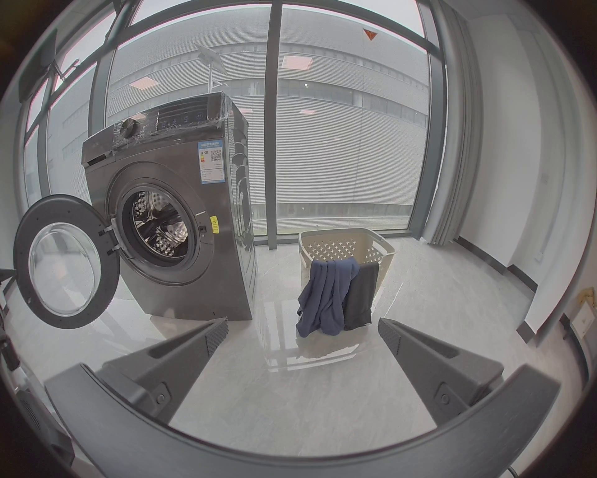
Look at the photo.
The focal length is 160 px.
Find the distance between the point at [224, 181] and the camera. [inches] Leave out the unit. 15.5
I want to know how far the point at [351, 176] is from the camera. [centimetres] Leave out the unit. 125.8
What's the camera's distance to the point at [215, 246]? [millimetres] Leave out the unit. 473
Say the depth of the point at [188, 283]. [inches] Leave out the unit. 20.8
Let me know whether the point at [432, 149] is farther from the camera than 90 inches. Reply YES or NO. NO
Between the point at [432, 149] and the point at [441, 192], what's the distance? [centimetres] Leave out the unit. 42.7
